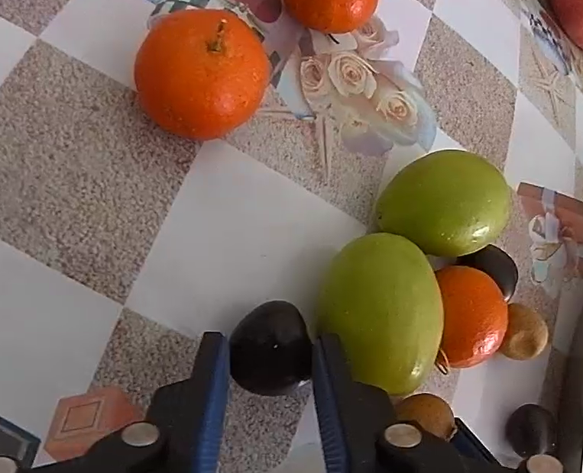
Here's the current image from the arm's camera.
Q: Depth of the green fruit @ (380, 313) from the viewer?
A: Close to 12.8 cm.
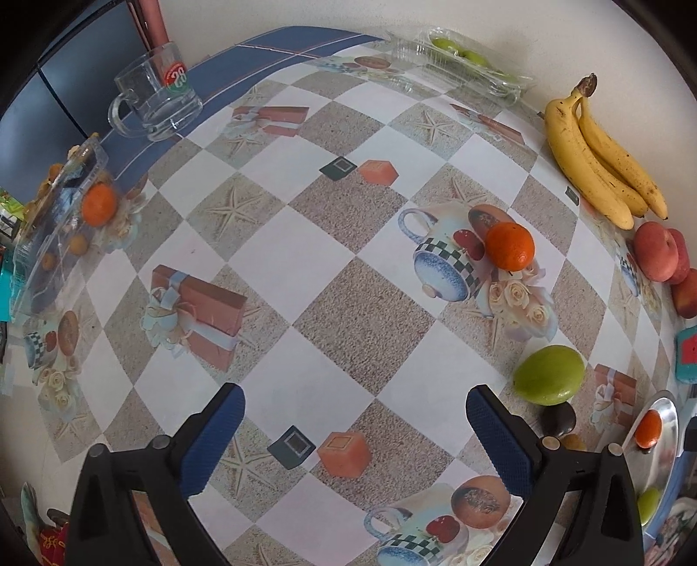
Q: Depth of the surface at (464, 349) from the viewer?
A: Close to 16.0 cm.
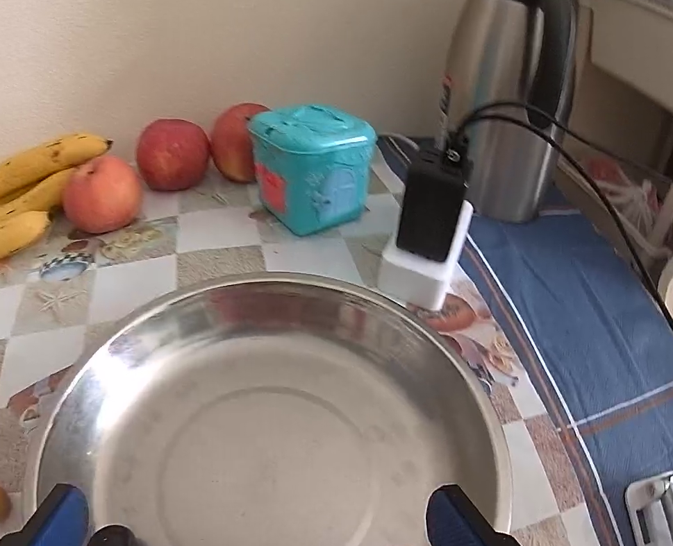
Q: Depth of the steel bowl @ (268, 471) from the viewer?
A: Close to 19.8 cm.
